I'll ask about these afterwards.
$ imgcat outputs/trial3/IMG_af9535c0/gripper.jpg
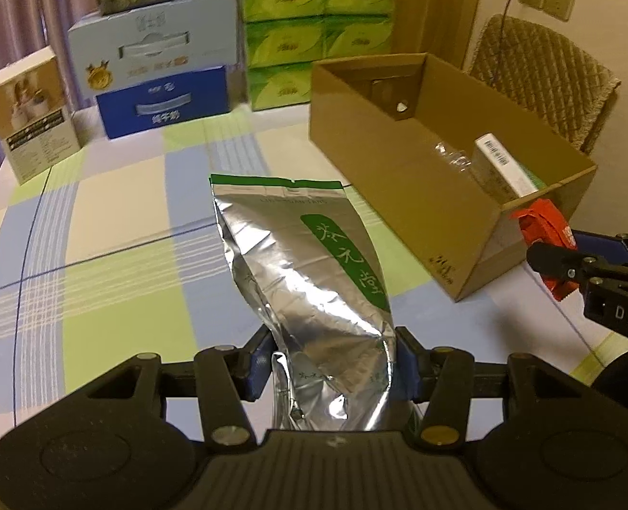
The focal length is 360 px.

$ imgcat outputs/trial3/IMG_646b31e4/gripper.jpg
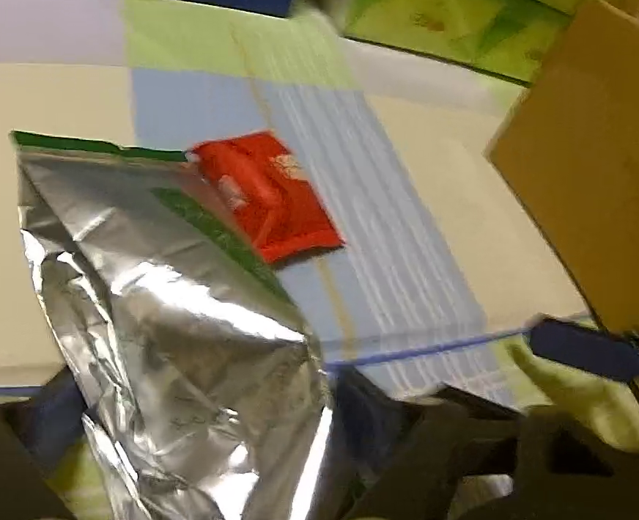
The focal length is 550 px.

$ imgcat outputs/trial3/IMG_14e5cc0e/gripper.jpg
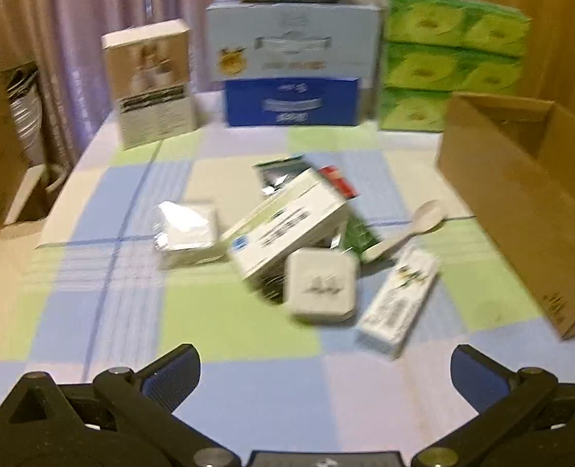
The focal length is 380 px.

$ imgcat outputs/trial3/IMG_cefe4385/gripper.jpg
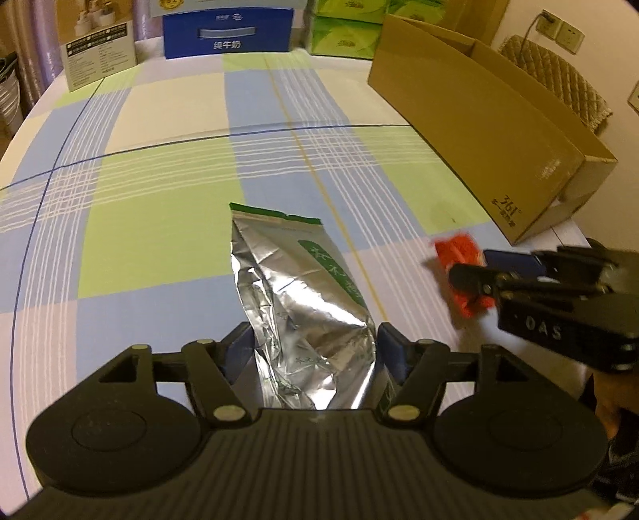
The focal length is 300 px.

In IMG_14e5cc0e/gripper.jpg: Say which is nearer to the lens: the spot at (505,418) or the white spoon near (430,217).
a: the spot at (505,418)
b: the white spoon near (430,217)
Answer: a
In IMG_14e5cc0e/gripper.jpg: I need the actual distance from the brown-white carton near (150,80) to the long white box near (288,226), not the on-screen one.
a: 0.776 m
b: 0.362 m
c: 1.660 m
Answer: b
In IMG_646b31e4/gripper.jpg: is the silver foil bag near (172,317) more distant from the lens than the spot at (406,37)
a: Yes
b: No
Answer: b
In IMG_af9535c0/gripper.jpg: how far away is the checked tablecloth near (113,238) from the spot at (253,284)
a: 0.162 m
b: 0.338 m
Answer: b
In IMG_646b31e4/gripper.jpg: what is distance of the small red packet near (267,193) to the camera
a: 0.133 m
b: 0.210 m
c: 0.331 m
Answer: b
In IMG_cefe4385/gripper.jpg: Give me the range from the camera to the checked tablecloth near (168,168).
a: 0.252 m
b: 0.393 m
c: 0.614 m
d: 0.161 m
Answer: a
